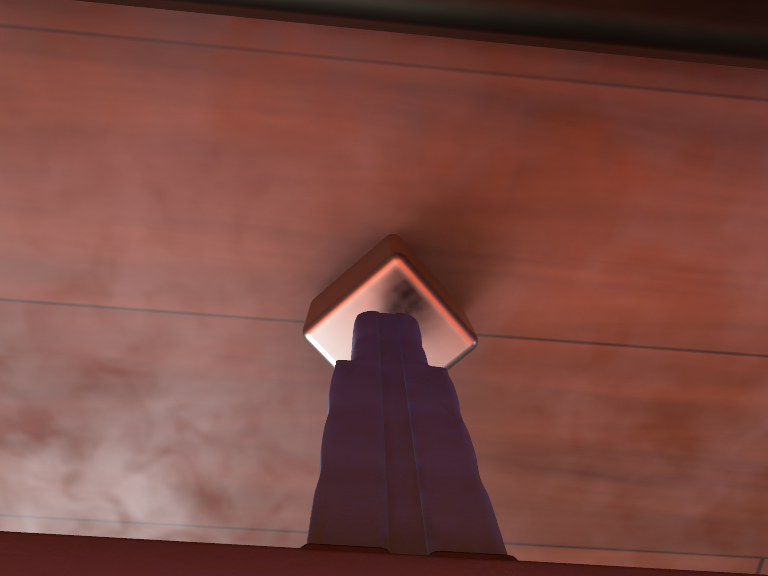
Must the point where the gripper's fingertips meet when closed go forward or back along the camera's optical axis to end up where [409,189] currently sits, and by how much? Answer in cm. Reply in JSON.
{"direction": "forward", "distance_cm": 3.8}

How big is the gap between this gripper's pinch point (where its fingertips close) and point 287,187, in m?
0.08

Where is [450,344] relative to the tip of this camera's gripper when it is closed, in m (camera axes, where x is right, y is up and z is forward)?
(0.025, -0.001, 0.015)

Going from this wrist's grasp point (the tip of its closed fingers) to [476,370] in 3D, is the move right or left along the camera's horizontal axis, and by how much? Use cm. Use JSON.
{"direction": "right", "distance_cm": 4.2}

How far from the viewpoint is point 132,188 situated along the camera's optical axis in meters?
0.24

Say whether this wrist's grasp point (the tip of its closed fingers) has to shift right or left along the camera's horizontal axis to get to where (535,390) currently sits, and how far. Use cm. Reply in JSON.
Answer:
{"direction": "right", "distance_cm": 7.0}

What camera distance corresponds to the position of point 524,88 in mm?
235

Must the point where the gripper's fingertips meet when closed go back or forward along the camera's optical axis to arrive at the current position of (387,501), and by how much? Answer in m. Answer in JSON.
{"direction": "back", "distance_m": 0.106}

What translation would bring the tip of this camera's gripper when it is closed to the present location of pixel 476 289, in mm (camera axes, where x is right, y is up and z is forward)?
(41, 19, 51)

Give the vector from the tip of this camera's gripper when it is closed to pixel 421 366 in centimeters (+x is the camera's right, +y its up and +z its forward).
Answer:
(1.0, -0.1, -4.8)

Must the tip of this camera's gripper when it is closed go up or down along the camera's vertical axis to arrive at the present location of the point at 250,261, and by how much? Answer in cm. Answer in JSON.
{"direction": "up", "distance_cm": 3.1}

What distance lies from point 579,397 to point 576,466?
1.45 inches

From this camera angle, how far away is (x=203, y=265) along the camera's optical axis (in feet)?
0.83

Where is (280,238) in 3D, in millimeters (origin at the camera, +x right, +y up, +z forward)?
(-44, 21, 249)

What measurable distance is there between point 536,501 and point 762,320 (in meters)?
0.13

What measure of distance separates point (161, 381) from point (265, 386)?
0.05 m

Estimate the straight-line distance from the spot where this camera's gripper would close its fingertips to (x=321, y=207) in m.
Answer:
0.07

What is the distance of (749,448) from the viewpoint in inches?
11.21

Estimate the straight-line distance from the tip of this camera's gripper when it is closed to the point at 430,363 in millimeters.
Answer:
26

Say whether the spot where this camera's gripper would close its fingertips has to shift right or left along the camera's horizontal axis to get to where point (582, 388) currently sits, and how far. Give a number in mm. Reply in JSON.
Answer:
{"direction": "right", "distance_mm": 92}
